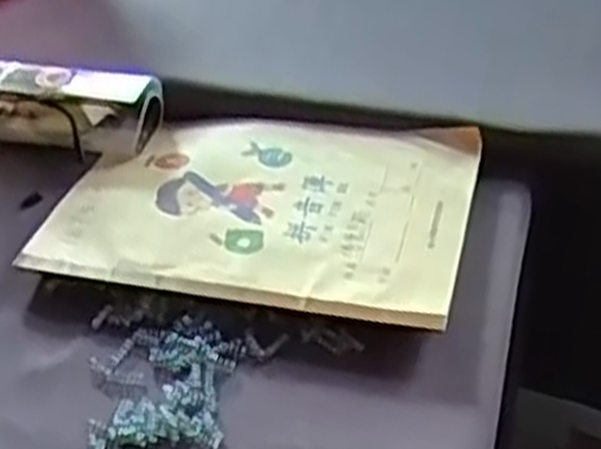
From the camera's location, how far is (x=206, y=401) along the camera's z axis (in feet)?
1.446

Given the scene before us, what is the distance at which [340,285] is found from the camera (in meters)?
0.478

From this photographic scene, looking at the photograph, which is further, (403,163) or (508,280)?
(403,163)

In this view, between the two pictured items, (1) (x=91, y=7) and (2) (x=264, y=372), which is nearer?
(2) (x=264, y=372)

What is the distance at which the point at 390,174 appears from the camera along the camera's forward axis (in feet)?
1.774

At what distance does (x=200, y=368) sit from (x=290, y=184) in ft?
0.411

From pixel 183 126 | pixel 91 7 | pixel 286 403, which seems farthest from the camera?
pixel 91 7

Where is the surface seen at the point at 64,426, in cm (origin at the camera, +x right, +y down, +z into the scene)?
(-10.2, 8.7, 44.1)

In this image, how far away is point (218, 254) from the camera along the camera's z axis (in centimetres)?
49.7

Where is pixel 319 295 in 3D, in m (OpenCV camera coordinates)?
(0.008, 0.033, 0.472)

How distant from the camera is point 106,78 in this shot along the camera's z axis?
581 millimetres

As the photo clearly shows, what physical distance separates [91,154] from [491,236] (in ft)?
0.752

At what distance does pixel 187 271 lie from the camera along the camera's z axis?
0.485m

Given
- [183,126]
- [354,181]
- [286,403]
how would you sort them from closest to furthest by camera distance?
[286,403], [354,181], [183,126]

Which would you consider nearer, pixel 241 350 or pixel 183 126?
pixel 241 350

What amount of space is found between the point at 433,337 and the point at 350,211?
0.305 ft

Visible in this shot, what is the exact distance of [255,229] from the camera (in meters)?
0.513

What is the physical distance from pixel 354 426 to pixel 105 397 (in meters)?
0.109

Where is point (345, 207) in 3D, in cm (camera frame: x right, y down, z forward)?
(2.3, -0.9, 52.3)

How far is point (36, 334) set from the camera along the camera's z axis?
18.95 inches

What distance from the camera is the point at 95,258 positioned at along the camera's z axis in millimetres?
497

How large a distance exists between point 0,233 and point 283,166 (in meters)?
0.154

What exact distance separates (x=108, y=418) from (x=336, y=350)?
0.106 meters
